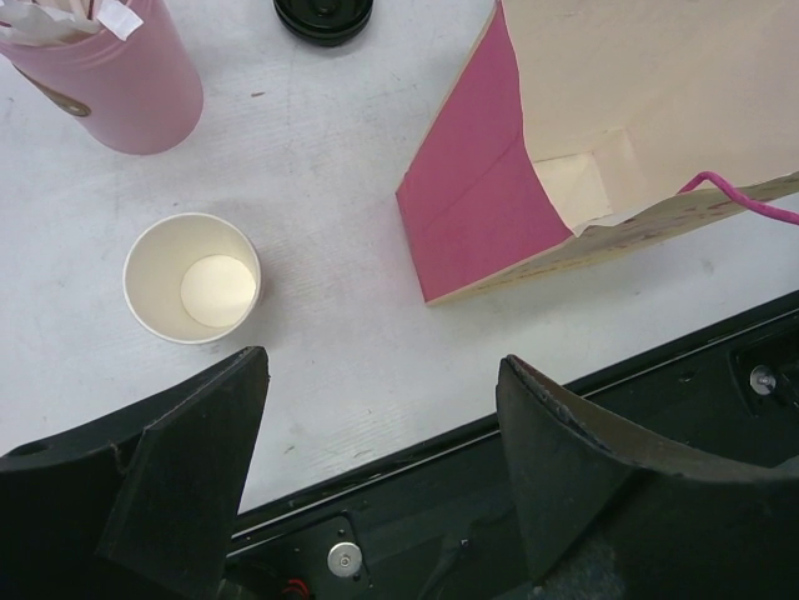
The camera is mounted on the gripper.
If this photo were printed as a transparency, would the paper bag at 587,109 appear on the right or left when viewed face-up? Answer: Right
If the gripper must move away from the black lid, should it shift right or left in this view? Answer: Right
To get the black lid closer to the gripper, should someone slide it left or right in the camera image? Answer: Right
